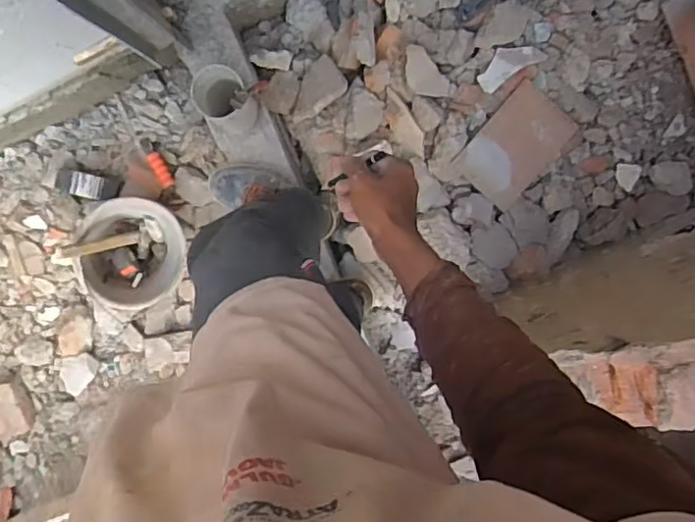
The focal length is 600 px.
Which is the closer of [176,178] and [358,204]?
[358,204]

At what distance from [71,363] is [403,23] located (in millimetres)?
1149

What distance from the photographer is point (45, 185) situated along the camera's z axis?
1444 millimetres

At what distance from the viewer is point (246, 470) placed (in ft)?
0.999

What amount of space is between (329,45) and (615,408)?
3.119ft

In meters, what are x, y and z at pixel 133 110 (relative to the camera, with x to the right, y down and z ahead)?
(-0.513, -0.360, 1.426)

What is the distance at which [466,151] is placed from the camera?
1311 millimetres

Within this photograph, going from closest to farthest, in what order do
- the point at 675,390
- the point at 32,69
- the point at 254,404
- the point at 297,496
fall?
the point at 297,496, the point at 254,404, the point at 675,390, the point at 32,69

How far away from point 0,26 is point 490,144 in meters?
0.924

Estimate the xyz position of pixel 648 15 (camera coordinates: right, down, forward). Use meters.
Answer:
(0.620, -0.506, 1.229)

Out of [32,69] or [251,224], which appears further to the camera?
[32,69]

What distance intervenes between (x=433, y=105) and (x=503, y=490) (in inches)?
44.40

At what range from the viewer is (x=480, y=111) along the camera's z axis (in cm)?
129.7

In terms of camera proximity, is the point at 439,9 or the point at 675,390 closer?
the point at 675,390

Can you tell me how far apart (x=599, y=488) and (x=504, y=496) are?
0.168 ft

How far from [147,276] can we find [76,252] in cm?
23.8

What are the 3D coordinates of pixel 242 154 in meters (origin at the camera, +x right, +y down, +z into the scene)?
(-0.225, -0.230, 1.286)

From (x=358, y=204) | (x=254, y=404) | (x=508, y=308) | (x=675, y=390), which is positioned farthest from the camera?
(x=508, y=308)

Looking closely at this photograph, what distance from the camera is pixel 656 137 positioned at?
50.38 inches

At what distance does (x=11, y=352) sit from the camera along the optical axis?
1540mm

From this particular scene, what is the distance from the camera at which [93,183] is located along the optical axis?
1403mm

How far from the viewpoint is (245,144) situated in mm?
1272

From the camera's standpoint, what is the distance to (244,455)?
1.042 feet
